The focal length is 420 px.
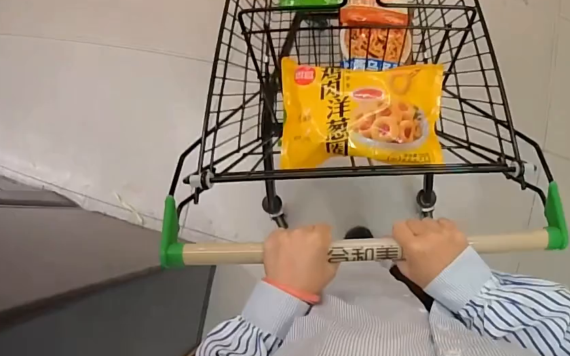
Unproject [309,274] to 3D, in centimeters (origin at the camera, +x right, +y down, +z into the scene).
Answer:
(2.6, 10.7, 45.5)

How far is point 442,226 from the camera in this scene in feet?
1.48

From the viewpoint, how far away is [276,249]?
18.07 inches

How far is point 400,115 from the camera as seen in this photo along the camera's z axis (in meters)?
0.64

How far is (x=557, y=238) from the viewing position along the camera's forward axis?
0.44 meters

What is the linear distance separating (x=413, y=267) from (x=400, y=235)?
40 mm

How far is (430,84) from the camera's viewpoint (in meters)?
0.66

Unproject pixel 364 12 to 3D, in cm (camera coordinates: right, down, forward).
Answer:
(18.3, -40.8, 95.2)

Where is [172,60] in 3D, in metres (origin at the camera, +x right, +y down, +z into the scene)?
(-0.396, -0.406, 1.374)

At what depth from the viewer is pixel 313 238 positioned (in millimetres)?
458

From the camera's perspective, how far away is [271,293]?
444 millimetres

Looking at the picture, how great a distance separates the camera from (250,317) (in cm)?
44.3

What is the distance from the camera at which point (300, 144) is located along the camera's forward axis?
0.67 meters
